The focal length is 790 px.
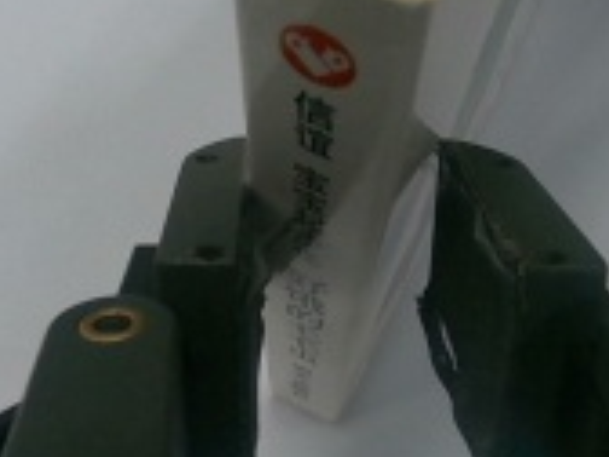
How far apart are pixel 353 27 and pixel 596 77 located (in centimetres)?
15.6

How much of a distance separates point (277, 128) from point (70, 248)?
0.119 metres

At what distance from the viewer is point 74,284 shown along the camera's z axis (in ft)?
0.607

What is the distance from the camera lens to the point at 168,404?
67 millimetres

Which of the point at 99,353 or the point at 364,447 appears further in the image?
the point at 364,447

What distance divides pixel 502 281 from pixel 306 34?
1.23 inches

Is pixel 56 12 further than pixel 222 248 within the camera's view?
Yes

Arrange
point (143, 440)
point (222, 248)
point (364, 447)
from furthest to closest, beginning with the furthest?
point (364, 447), point (222, 248), point (143, 440)

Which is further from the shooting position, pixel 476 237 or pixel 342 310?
pixel 342 310

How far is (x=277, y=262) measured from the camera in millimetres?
105

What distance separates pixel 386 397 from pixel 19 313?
3.39 inches

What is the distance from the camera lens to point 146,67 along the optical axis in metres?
0.212

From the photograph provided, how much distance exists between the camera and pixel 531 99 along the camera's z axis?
0.203 metres

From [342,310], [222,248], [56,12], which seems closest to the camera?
[222,248]

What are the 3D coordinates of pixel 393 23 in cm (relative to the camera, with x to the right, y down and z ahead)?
(0.8, -1.7, 6.7)

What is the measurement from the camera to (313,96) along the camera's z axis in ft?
0.256

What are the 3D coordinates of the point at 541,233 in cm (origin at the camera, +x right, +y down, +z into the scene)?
(2.5, 0.1, 8.2)

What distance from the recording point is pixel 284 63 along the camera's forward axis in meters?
0.076

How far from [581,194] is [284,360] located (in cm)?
8.8

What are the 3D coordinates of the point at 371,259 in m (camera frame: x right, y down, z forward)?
(0.008, 0.004, 0.097)

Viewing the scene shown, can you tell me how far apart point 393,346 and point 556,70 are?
88mm

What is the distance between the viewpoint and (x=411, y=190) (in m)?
0.099

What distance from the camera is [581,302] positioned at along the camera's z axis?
0.253 ft
